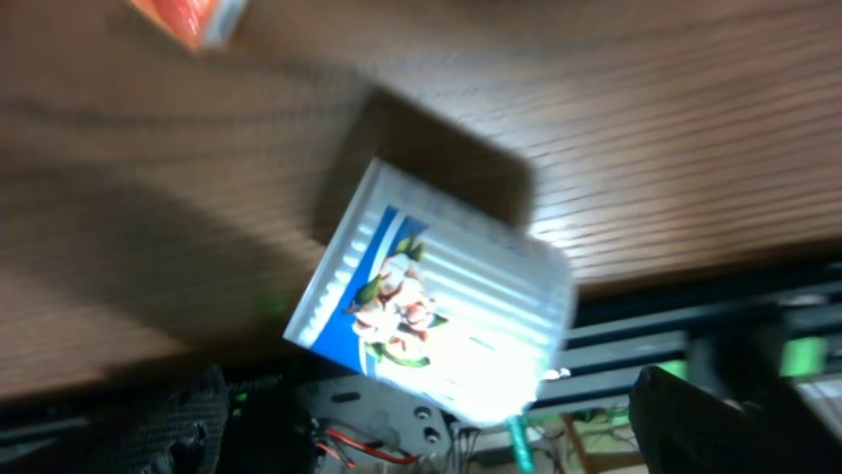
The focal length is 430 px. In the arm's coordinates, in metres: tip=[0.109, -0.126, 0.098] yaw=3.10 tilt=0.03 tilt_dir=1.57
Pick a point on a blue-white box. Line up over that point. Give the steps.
Blue-white box: at (434, 316)
Going straight down, the gripper lands at: (421, 276)
Gap right in the image: about 0.005 m
Gap up in the image: about -0.013 m
Image right, in the arm's axes = (cos(yaw), sin(yaw)) = (cos(3.10), sin(3.10)) = (-0.999, 0.042)
Image up, in the arm's axes = (-sin(yaw), cos(yaw)) = (-0.042, -0.999)
Move = gap right * image right + gap up * image up = 0.005 * (-0.999, 0.042) + (-0.013) * (-0.042, -0.999) = (-0.004, 0.013) m
Goal = tip + move = (0.109, -0.126) + (-0.004, 0.013) = (0.105, -0.113) m
Distance to move = sqrt((-0.004)^2 + 0.013^2) = 0.014 m
Lined up already (within 0.02 m)? 0.014 < 0.02, so yes
